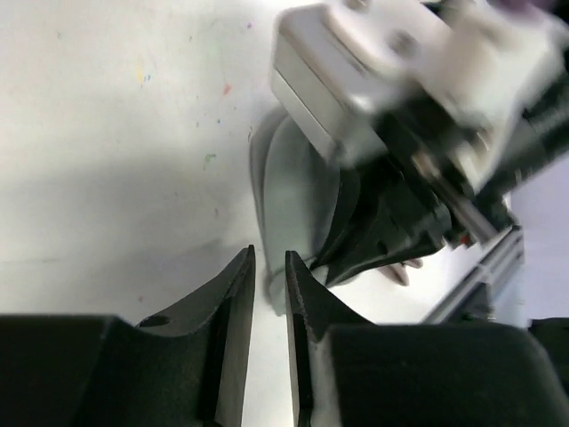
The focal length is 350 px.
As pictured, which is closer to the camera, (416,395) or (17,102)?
(416,395)

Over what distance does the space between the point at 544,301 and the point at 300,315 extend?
2.331ft

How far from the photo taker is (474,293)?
17.86 inches

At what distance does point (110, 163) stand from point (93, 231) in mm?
31

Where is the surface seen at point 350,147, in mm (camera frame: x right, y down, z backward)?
(18, -18, -94)

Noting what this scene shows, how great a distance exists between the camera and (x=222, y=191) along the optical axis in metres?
0.194

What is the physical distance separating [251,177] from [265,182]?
11 millimetres

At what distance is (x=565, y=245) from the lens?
0.558m

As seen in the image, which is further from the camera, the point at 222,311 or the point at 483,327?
the point at 222,311

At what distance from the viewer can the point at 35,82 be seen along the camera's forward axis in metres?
0.134

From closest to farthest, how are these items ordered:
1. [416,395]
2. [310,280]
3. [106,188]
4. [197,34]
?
[416,395]
[310,280]
[106,188]
[197,34]

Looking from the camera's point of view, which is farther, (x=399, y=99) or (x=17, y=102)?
(x=17, y=102)

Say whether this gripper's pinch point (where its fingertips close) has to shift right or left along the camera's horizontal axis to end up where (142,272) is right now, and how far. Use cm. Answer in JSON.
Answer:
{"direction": "left", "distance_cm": 6.2}

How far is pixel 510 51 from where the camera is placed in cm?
8.1

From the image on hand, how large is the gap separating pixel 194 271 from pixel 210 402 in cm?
12.3

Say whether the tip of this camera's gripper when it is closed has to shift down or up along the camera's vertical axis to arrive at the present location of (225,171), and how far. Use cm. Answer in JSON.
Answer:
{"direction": "up", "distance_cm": 4.3}

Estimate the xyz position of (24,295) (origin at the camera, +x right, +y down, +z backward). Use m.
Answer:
(-0.102, 0.032, -0.136)

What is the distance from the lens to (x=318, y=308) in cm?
8.5

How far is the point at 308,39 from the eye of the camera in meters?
0.089

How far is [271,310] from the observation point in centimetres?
22.4

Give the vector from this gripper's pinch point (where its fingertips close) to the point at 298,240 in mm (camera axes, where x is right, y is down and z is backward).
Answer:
(16, -1, -87)

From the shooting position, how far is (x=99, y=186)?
15.1 centimetres

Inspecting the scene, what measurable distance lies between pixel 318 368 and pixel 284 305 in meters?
0.197

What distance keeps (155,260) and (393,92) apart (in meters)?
0.136

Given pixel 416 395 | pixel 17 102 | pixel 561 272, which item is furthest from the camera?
pixel 561 272

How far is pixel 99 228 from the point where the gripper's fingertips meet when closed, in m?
0.076

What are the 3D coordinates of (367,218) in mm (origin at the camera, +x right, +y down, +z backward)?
(44, 1, -183)
